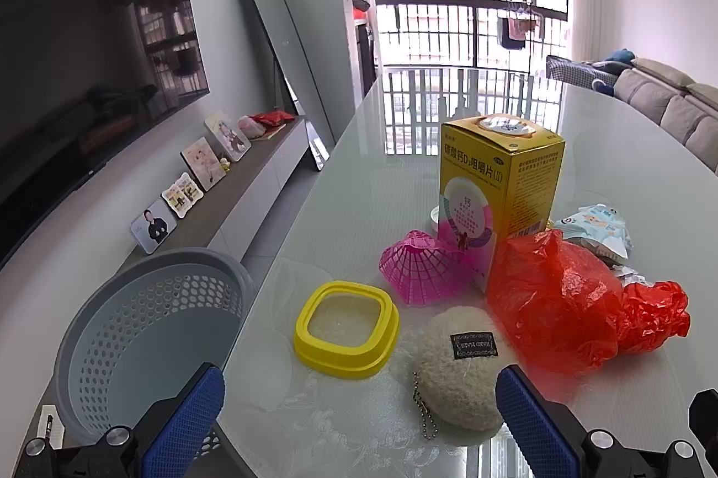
> Would a 3 centimeters gap between the fingers be too small for the yellow-rimmed lid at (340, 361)? Yes or no?
yes
> I need the yellow-rimmed lid at the yellow box at (499, 165). Do I move it left or right in the picture?
right
> Considering only the image's vertical axis, to reach the yellow box at (499, 165), which way does the red plastic bag at (554, 299) need to move?
up
